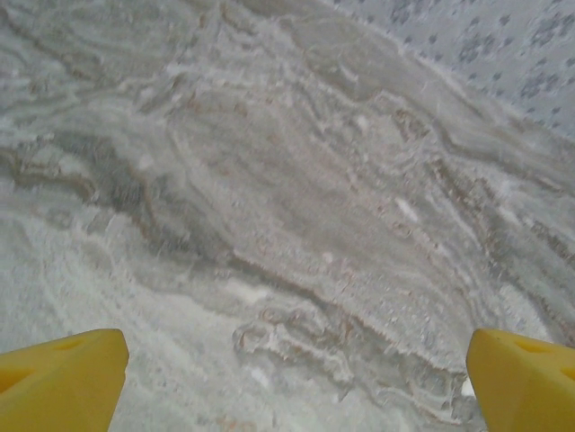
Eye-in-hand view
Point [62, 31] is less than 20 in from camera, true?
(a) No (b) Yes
(b) Yes
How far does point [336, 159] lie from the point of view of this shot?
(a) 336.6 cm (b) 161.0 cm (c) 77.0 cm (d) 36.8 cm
(d) 36.8 cm
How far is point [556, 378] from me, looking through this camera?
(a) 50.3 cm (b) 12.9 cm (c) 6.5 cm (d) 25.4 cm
(c) 6.5 cm
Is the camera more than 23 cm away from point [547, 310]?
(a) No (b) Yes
(b) Yes
